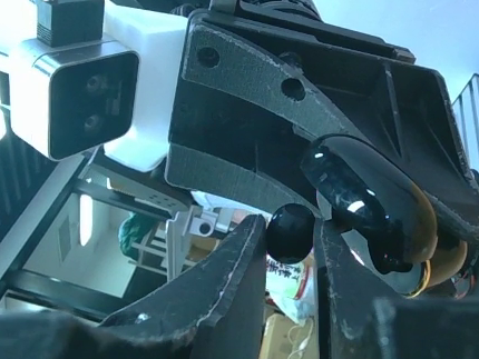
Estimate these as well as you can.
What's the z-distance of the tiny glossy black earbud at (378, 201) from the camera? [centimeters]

roughly 13.2 cm

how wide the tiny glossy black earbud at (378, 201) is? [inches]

roughly 0.9 in

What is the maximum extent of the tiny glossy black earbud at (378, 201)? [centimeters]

roughly 4.8 cm

